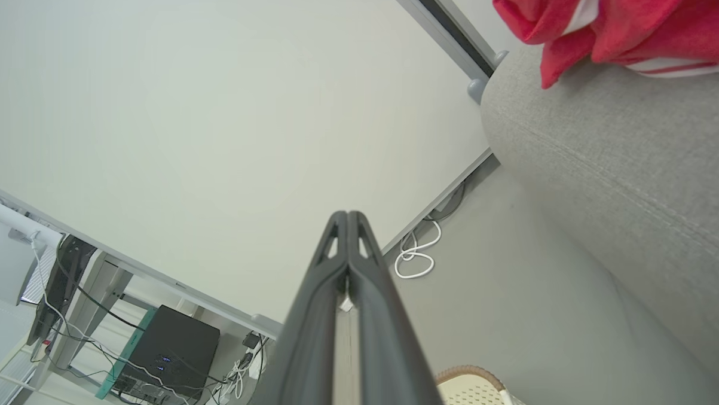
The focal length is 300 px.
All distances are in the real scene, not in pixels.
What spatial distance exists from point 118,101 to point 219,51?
0.263 metres

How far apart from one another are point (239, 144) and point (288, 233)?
11.06 inches

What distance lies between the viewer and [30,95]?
0.591 metres

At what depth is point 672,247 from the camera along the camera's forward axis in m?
0.176

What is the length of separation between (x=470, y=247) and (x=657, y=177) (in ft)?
1.911

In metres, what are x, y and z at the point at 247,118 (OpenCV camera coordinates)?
(-0.263, -0.196, 0.677)

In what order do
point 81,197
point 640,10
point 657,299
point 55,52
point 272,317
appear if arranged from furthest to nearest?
1. point 272,317
2. point 81,197
3. point 55,52
4. point 657,299
5. point 640,10

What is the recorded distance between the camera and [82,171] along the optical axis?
27.19 inches

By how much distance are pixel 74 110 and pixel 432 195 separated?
0.898 metres

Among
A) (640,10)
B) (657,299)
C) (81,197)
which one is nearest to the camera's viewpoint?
(640,10)

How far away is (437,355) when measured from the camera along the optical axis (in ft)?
2.105

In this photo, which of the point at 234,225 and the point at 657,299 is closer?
the point at 657,299

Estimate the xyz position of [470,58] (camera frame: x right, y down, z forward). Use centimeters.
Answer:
(25.0, -32.8, 67.0)

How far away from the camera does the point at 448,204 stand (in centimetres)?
90.1

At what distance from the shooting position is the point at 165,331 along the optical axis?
1827 mm

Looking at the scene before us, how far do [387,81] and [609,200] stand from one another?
541mm

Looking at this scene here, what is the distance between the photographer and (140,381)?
1.483 m

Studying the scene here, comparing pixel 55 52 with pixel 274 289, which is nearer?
pixel 55 52

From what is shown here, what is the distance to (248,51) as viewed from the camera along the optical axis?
1.998ft

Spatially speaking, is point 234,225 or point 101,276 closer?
point 234,225

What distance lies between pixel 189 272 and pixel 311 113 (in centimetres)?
61.9

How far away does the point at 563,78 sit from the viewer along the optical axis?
28.2 centimetres

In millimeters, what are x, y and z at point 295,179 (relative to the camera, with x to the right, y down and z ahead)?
(-169, -59, 763)
